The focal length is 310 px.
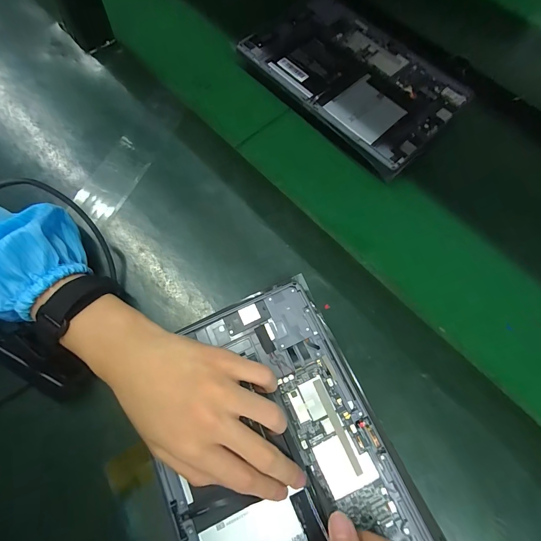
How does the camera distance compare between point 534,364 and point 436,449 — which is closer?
point 436,449

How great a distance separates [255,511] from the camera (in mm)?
233

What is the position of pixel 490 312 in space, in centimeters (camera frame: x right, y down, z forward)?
(22.9, 4.3, 33.5)

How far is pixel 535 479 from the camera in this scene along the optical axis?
0.26 metres

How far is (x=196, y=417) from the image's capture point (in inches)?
7.96

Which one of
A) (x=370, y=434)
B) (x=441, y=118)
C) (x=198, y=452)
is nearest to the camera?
(x=198, y=452)

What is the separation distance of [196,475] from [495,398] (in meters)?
0.25

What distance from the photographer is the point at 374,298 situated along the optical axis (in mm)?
306

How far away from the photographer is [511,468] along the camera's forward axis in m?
0.26

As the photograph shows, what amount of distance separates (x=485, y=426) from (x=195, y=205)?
0.33 meters

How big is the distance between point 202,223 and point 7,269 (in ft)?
0.55

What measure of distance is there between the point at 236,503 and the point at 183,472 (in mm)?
50

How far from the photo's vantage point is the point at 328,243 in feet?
1.05

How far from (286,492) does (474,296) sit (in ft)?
0.88

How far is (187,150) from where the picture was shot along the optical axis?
34.9 cm

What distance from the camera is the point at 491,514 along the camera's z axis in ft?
0.83

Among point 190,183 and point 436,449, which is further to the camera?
point 190,183

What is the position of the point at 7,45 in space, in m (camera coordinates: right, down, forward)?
(-0.371, -0.319, 0.408)

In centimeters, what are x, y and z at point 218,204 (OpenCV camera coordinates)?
(-5.6, -7.1, 32.7)

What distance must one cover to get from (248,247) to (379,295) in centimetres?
13.7

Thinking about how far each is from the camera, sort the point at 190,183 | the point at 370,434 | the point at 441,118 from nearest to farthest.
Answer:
the point at 370,434, the point at 190,183, the point at 441,118

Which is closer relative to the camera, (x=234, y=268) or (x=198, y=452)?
(x=198, y=452)

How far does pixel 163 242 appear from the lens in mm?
312
